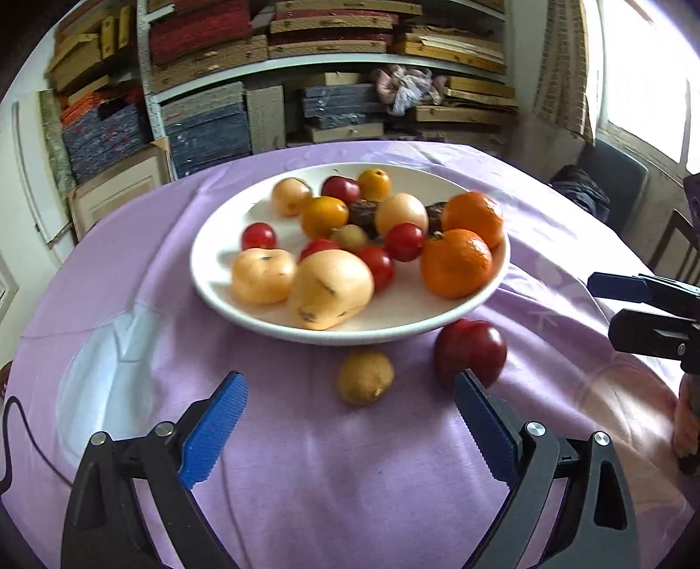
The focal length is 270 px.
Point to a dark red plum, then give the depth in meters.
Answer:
(470,352), 0.118 meters

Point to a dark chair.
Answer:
[621, 184]

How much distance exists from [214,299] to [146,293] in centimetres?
12.6

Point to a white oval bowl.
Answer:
(218,288)

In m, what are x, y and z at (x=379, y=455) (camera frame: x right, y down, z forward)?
(0.014, 0.077, 0.115)

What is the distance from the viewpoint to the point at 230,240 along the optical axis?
22.0 cm

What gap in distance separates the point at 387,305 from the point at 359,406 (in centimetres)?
6.7

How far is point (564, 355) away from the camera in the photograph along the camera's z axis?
0.467 feet

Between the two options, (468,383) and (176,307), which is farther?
(176,307)

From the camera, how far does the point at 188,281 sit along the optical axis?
0.208 m

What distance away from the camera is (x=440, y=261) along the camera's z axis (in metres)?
0.151

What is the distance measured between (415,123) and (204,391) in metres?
1.349

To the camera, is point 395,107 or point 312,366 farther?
point 395,107

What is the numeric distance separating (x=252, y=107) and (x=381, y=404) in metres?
1.295

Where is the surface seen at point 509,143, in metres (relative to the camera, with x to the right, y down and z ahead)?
(0.989, -0.958, 1.254)

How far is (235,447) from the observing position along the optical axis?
0.116 meters

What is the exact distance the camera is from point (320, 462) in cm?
11.3

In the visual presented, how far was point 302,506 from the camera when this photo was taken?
97mm

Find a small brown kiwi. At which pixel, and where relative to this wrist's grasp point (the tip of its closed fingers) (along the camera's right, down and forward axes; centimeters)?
(365, 377), offset (0.7, 0.3, -0.5)

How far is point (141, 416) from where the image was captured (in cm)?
12.1

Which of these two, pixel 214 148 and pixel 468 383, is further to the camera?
pixel 214 148
